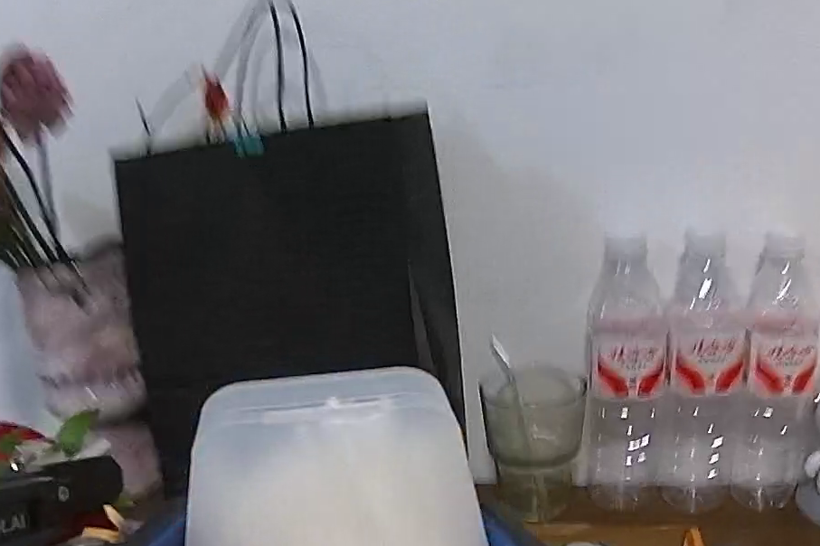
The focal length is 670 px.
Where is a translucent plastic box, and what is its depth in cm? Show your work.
Pixel: (335, 536)
Edges: (185, 545), (486, 538)
Size in the image = sqrt((486 - 185)**2 + (545 - 538)**2) = 301 px
Real size ~ 5.2 cm
Depth = focal length * real size / size in the image = 670 * 5.2 / 301 = 11.6 cm
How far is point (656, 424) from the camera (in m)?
0.475
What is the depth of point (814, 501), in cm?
44.0
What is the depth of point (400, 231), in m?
0.430
